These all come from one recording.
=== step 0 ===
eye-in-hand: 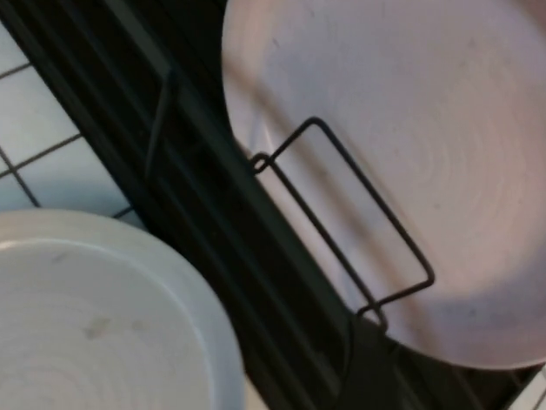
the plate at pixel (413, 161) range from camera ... 24 centimeters
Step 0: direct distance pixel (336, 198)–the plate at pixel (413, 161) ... 6 centimeters
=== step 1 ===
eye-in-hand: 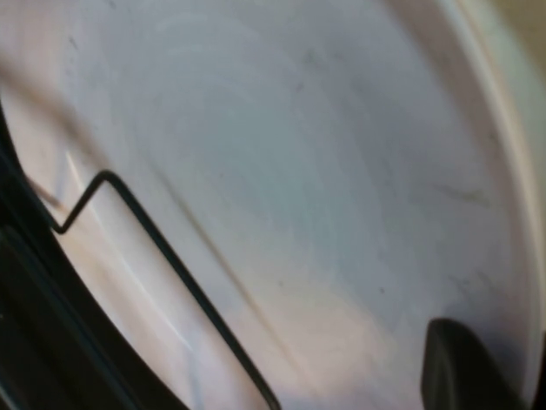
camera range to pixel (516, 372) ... 10 centimeters
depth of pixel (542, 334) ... 10 centimeters
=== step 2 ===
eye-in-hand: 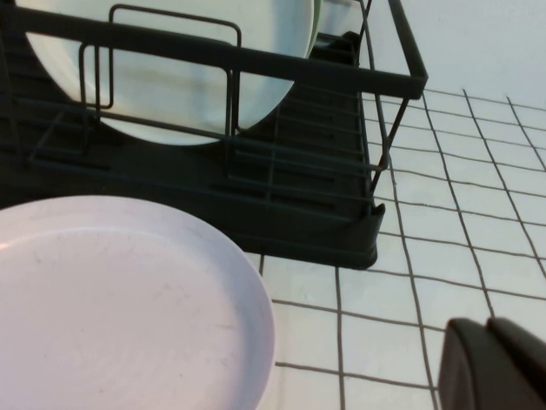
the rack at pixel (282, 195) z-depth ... 36 centimeters
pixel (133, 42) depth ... 26 centimeters
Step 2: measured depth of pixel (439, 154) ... 47 centimeters
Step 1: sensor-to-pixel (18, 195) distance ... 22 centimeters
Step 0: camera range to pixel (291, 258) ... 19 centimeters
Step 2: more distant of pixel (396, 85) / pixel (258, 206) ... Pixel (258, 206)
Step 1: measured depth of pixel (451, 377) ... 9 centimeters
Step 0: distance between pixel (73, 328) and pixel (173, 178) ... 9 centimeters
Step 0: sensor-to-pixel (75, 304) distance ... 27 centimeters
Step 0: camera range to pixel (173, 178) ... 29 centimeters
